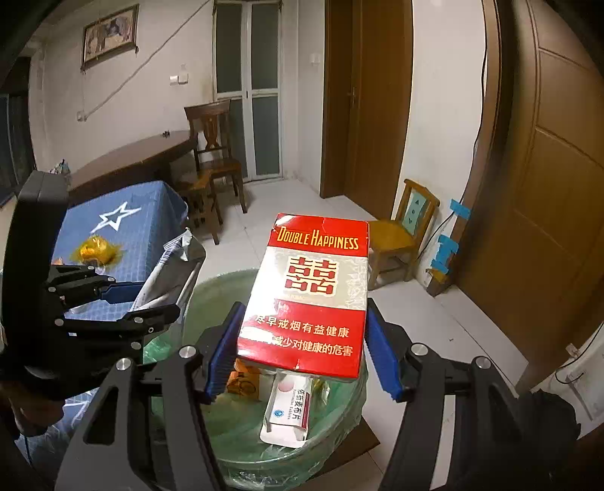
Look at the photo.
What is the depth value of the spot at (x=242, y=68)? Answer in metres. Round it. 1.6
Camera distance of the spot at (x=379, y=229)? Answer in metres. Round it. 1.1
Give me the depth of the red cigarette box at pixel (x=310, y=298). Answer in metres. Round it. 0.1
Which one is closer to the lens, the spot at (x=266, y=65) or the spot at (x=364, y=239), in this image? spot at (x=364, y=239)
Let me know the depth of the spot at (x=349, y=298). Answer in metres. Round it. 0.1
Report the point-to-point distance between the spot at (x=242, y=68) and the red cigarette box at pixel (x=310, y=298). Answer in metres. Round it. 2.3
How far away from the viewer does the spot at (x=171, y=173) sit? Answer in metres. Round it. 1.7
